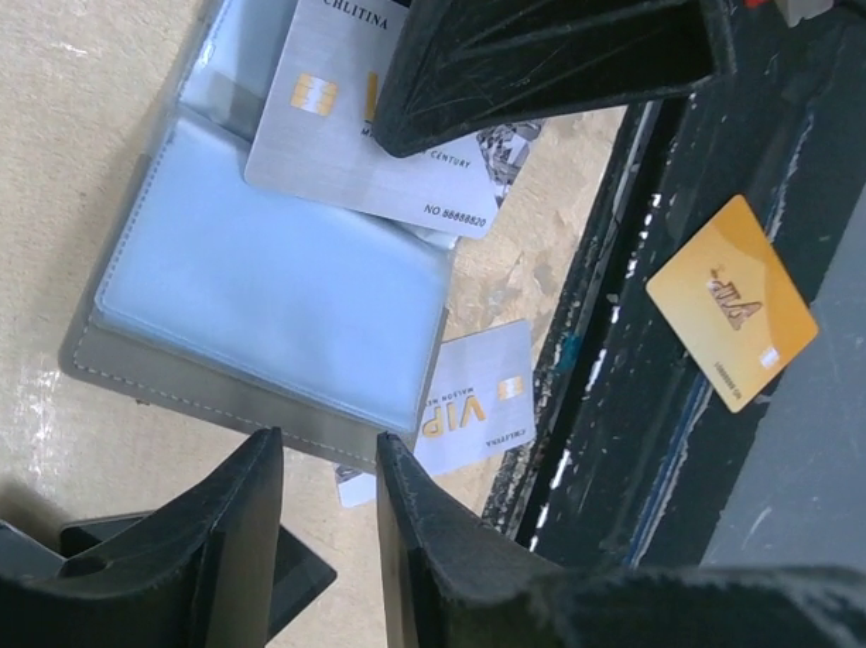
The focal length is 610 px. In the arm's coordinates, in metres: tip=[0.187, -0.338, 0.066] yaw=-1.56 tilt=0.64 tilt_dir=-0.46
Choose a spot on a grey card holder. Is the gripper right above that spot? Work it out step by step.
Grey card holder: at (260, 314)
Going straight down, the gripper lands at: (294, 395)
Error right in the picture ≈ -0.009 m
Error up in the picture ≈ 0.024 m
Picture right, in the arm's axes = (cos(yaw), sin(yaw)) = (cos(-1.56), sin(-1.56)) = (0.011, -1.000)
Picture up, in the arm's axes = (-sin(yaw), cos(yaw)) = (1.000, 0.011)
Move = error right × picture right + error up × picture up = -0.009 × (0.011, -1.000) + 0.024 × (1.000, 0.011) = (0.024, 0.009) m
Goal = tip + move = (0.187, -0.338) + (0.024, 0.009) = (0.211, -0.329) m
Distance to move = √(0.024² + 0.009²) = 0.026 m
Lined up (within 0.02 m)? 0.026 ≥ 0.02, so no
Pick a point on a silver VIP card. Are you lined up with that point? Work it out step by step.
Silver VIP card: at (318, 161)
Going straight down, the gripper lands at: (294, 395)
Error right in the picture ≈ 0.009 m
Error up in the picture ≈ 0.066 m
Picture right, in the arm's axes = (cos(yaw), sin(yaw)) = (cos(-1.56), sin(-1.56)) = (0.011, -1.000)
Picture up, in the arm's axes = (-sin(yaw), cos(yaw)) = (1.000, 0.011)
Move = error right × picture right + error up × picture up = 0.009 × (0.011, -1.000) + 0.066 × (1.000, 0.011) = (0.066, -0.008) m
Goal = tip + move = (0.187, -0.338) + (0.066, -0.008) = (0.253, -0.346) m
Distance to move = √(0.066² + (-0.008)²) = 0.066 m
Lined up (within 0.02 m)? 0.066 ≥ 0.02, so no
